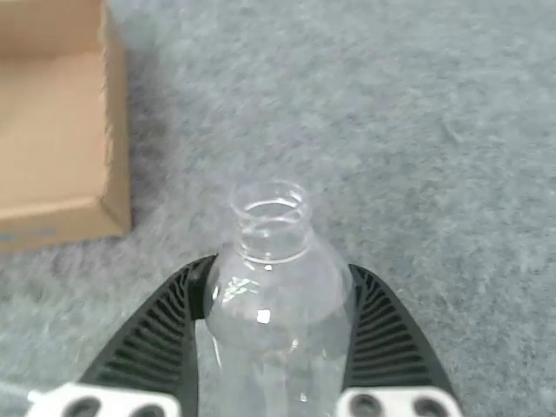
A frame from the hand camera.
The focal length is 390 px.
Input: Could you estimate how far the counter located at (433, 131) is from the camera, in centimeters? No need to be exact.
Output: 28 centimeters
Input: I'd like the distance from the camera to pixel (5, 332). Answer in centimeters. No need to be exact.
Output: 23 centimeters
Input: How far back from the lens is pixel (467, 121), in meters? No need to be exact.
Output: 0.28 meters
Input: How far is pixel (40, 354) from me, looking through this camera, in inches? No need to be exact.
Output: 9 inches
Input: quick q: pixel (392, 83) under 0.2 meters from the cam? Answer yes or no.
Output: no
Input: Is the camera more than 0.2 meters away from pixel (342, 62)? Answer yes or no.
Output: yes
